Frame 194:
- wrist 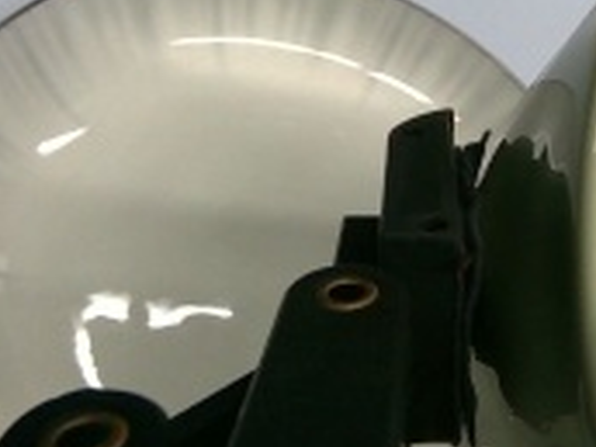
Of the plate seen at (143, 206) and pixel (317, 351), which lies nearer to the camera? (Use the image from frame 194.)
Pixel (317, 351)
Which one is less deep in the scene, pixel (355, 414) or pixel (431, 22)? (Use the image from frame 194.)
Pixel (355, 414)
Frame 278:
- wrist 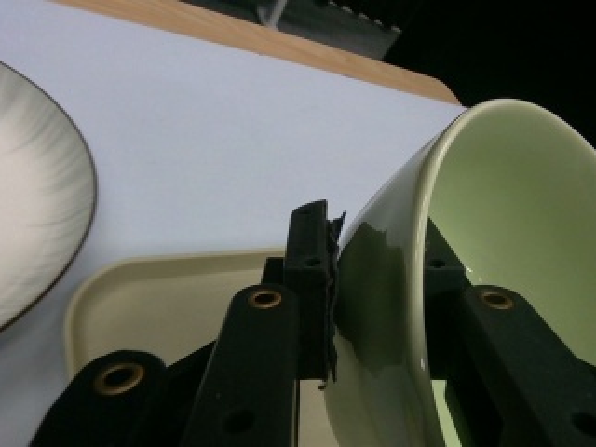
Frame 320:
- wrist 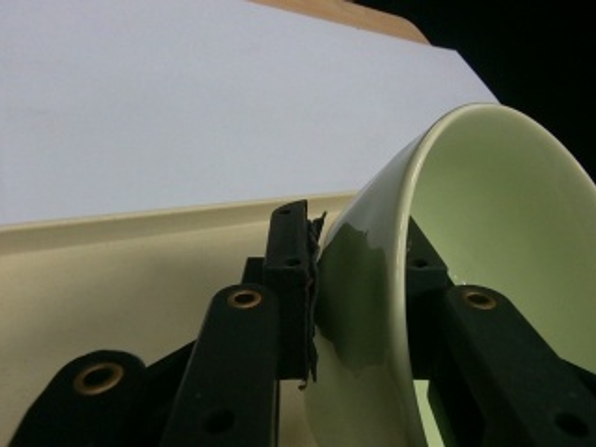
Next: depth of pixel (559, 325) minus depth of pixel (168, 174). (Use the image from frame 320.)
-5.6 cm
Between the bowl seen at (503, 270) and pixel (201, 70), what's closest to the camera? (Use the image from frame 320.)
The bowl seen at (503, 270)
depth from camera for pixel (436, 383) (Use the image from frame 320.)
7.3 cm
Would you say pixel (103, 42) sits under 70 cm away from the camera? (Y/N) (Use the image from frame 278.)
Y
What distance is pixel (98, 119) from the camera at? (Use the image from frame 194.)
20.9 cm
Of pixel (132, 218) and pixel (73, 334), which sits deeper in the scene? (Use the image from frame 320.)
Pixel (132, 218)
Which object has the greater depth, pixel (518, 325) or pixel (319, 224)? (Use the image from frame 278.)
Pixel (319, 224)
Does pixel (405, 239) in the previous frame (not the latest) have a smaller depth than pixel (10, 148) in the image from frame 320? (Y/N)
Y
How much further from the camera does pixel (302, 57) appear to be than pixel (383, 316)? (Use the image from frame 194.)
16.6 cm
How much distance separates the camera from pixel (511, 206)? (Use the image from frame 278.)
17.1 cm
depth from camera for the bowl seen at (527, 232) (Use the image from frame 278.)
17.3 cm
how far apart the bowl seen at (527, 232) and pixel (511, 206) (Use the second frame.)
1.4 cm
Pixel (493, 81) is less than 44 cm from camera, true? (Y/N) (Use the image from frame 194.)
Y
